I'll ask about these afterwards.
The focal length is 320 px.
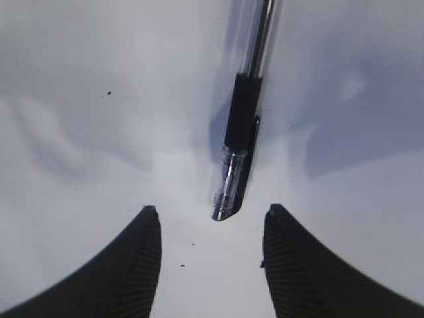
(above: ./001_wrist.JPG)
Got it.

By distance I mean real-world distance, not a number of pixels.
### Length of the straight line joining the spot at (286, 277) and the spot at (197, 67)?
8.4 centimetres

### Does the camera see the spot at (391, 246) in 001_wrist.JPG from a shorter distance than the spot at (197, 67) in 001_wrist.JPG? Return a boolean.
false

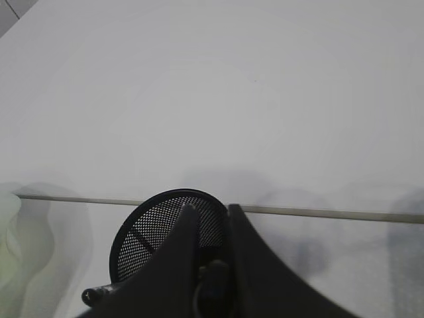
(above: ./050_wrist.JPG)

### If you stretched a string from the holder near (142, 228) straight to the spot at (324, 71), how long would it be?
31.1 centimetres

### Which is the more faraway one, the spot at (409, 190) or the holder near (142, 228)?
the spot at (409, 190)

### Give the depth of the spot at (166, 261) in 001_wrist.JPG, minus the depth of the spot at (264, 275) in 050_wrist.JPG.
10.9 centimetres

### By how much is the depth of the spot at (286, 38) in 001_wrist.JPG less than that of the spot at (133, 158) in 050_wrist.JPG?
29.9 centimetres

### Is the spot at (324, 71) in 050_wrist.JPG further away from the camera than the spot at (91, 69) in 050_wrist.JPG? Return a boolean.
false

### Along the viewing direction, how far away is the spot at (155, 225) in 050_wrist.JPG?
25.3 centimetres

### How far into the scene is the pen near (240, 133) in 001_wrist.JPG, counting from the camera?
13.1 centimetres

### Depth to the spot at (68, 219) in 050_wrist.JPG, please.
38.0 centimetres

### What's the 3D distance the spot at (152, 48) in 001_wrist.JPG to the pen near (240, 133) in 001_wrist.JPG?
4.9 centimetres

